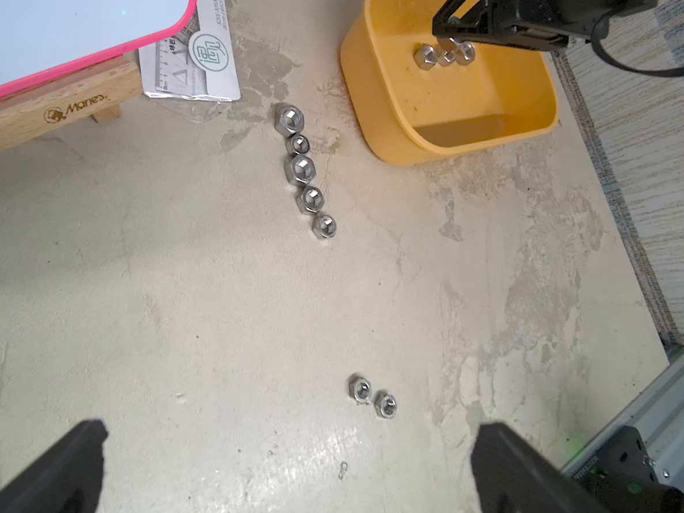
How far must the arm move sideways so the gripper is aligned with the shallow yellow-orange plastic tray located at (445, 111)? (in centimetres)
Answer: 16.5 centimeters to the right
how far r the fingers from the wooden stand located at (27, 113)
(in centimetres)
Answer: 21.0 centimeters
The shallow yellow-orange plastic tray located at (445, 111): how far in front of the fingers, along the direction the hand points? (in centimetres)
Answer: 37.8 centimeters
